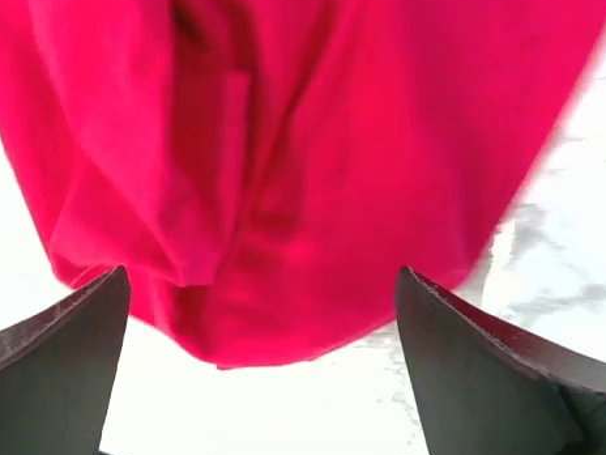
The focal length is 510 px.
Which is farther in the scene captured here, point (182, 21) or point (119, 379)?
point (119, 379)

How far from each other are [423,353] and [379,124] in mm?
123

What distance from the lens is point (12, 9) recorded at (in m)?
0.22

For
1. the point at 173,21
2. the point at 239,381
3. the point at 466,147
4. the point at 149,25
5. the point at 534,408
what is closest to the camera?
the point at 534,408

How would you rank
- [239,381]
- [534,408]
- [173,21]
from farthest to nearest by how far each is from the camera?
[239,381] → [173,21] → [534,408]

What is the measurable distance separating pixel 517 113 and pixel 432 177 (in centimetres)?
4.3

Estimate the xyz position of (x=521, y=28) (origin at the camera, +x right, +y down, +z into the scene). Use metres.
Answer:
(0.089, -0.082, 0.212)

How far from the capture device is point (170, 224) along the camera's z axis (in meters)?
0.19

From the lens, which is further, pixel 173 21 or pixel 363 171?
pixel 363 171

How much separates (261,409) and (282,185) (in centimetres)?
11.7

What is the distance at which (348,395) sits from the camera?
0.25m

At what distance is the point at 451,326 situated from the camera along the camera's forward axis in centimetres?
10.9

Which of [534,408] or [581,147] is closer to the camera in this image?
[534,408]

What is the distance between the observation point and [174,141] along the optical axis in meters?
0.19

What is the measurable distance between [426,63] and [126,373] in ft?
0.73

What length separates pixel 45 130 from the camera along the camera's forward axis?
23.4 cm

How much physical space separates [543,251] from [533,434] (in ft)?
0.53

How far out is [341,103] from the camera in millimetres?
226

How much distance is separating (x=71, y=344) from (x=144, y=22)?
119 mm

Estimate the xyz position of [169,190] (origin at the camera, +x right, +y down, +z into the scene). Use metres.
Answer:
(-0.049, -0.014, 0.185)

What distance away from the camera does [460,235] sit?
0.745ft

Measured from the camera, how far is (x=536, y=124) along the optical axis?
0.707 feet

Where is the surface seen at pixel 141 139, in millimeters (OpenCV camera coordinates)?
(-59, -32, 183)
